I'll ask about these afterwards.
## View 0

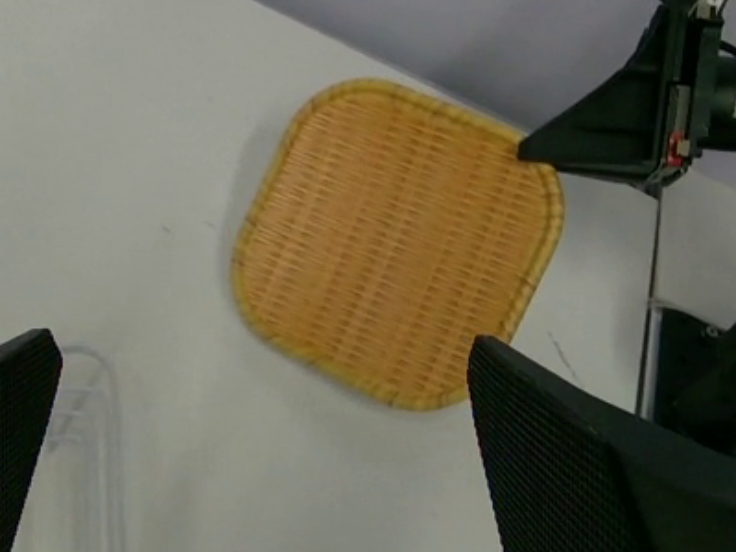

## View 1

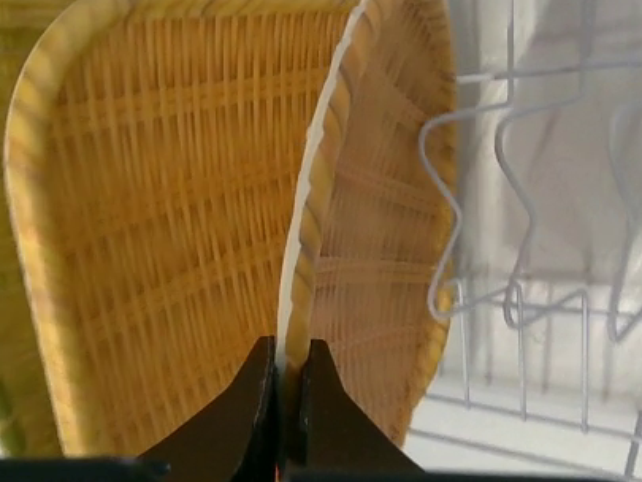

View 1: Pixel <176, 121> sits 21.2 cm from the camera.
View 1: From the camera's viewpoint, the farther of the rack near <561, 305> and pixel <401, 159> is the rack near <561, 305>.
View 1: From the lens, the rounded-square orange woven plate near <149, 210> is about 20.6 cm away.
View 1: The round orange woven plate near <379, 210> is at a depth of 20.4 cm.
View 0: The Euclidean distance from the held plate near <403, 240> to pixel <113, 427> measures 22.9 cm.
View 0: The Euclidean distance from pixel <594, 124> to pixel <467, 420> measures 23.4 cm.
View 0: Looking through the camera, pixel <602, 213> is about 71.0 cm away.
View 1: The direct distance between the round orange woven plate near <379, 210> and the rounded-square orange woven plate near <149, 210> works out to 7.6 cm.
